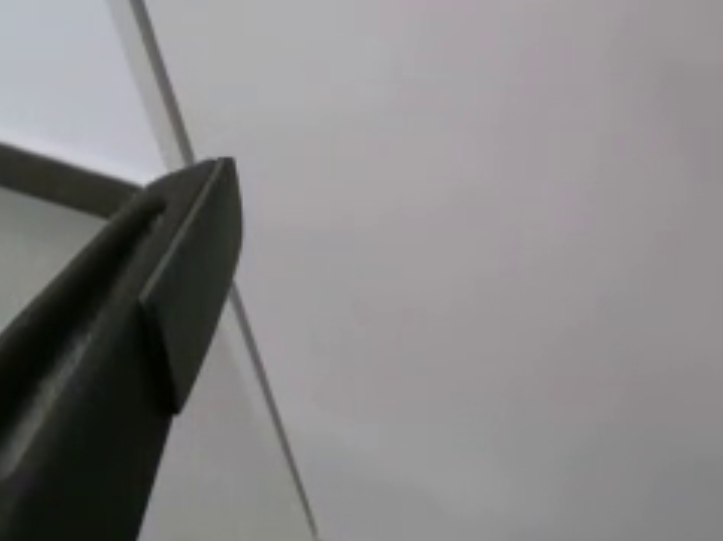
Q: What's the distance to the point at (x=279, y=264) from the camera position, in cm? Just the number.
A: 45.7
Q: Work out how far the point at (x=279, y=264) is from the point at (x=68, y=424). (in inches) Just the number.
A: 14.5
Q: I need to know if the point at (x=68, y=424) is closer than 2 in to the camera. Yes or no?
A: No.
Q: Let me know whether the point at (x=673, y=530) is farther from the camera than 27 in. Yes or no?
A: No.
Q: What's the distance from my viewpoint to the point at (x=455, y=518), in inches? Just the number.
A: 24.8
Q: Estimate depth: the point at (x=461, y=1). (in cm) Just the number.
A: 30.0
